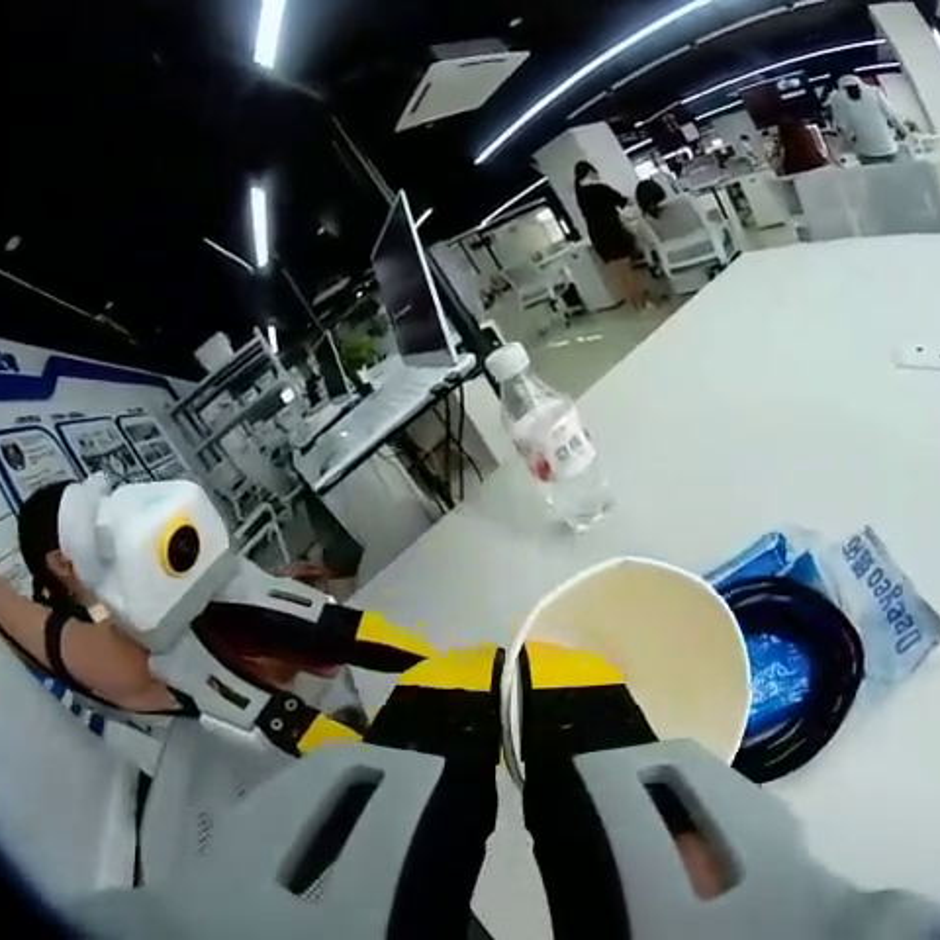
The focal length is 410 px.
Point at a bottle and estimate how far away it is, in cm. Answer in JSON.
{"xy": [543, 422], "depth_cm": 31.9}
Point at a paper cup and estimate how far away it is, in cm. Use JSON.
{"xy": [643, 611], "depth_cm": 11.4}
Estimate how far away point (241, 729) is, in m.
0.12
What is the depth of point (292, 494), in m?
2.25
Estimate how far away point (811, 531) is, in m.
0.23
